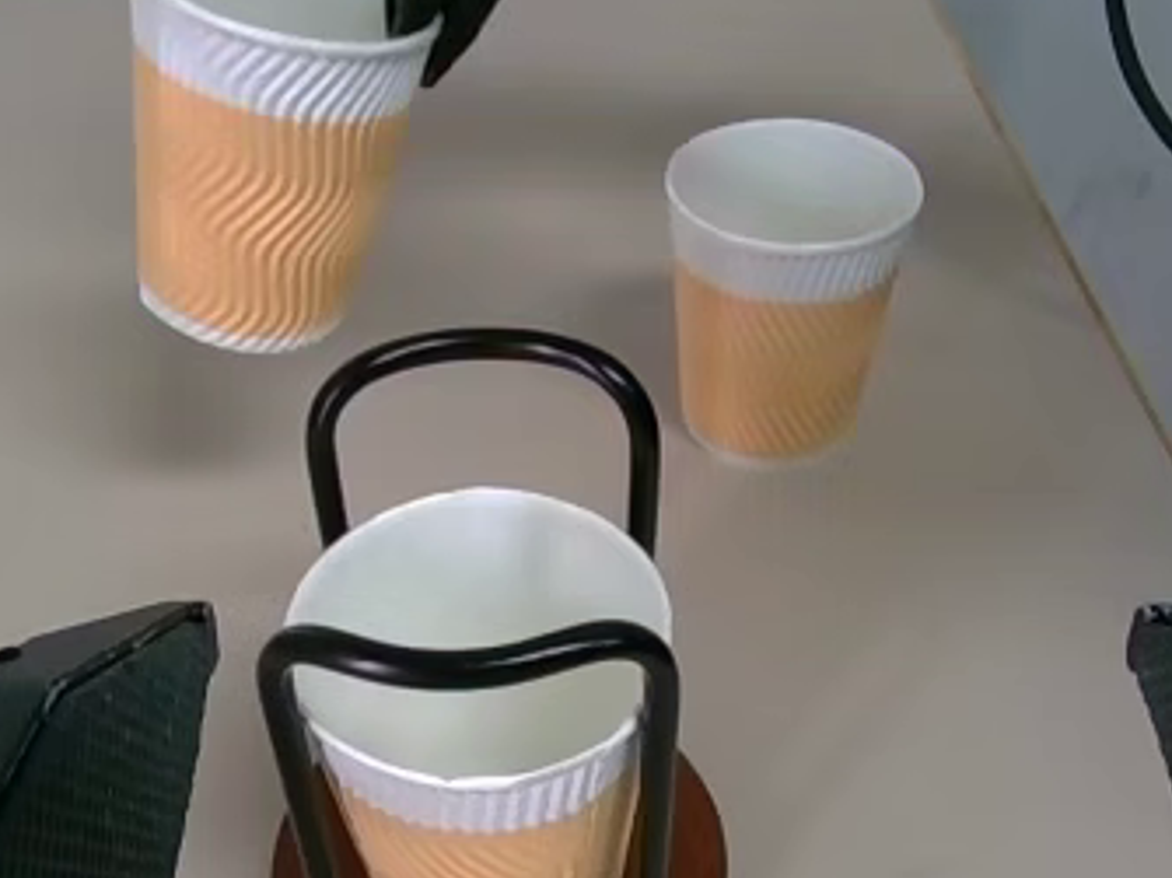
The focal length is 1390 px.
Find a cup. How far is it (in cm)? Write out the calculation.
Position in the image: (278, 89)
Edges: (137, 136), (402, 127)
Size in the image = √((402 − 137)² + (136 − 127)²) = 265 px
True size ≈ 6.2 cm
Distance = focal length × true size / size in the image = 1390 × 6.2 / 265 = 32.5 cm
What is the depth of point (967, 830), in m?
0.324
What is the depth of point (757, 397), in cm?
39.9
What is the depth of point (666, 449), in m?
0.419
